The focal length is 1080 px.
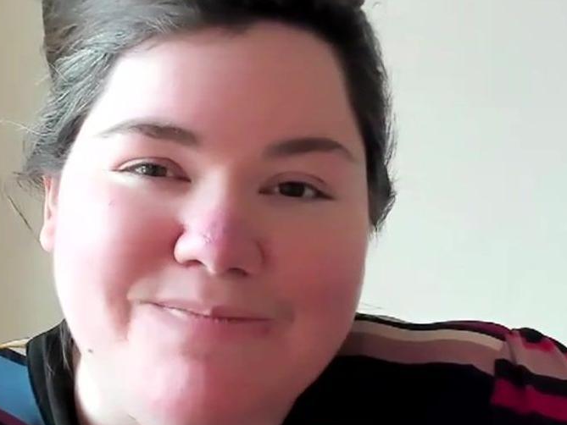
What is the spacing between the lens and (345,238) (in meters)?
0.68

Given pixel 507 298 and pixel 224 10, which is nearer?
pixel 224 10

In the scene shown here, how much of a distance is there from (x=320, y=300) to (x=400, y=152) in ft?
2.49

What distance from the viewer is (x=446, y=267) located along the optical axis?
1.36m

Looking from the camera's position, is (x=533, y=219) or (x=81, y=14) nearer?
(x=81, y=14)

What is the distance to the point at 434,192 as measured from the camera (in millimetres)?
1378

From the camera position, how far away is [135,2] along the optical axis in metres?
0.71

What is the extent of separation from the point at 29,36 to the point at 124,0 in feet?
2.97

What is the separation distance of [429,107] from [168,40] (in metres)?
0.76

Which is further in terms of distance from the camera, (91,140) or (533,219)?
(533,219)

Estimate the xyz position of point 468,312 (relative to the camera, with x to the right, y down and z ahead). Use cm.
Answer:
(23, 12, 134)

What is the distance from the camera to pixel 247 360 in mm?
641

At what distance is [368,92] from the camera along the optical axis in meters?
0.77

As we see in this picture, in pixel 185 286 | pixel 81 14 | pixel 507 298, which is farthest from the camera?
pixel 507 298

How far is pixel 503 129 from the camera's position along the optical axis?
53.5 inches

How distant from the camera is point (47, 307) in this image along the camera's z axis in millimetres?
1500

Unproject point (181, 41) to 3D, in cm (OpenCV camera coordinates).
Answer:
(-6, -11, 69)

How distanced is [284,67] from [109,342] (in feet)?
0.67

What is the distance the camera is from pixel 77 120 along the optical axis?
727mm

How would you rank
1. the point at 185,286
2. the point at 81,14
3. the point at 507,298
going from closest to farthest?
the point at 185,286 → the point at 81,14 → the point at 507,298

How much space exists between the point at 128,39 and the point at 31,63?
2.97 feet

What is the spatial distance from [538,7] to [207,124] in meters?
0.83

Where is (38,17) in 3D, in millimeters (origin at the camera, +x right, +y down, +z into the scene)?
(-358, -285, 1575)
